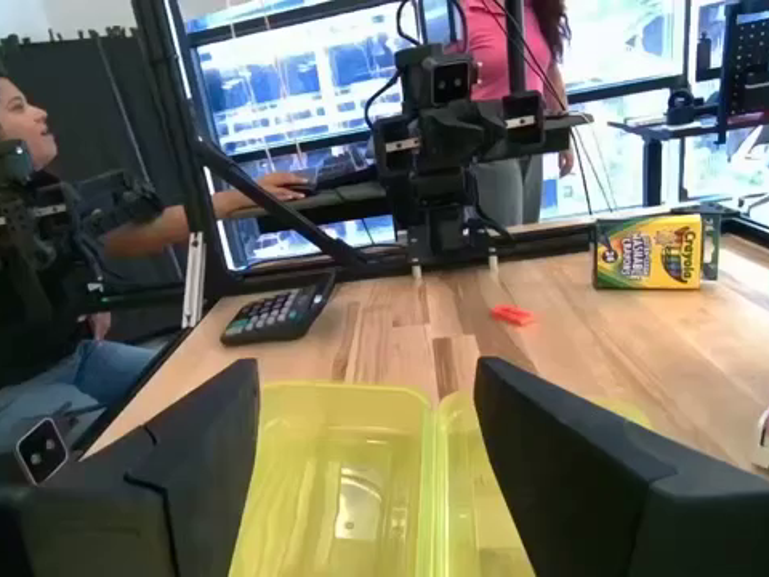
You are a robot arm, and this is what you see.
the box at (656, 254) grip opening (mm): 77
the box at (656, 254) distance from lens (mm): 562
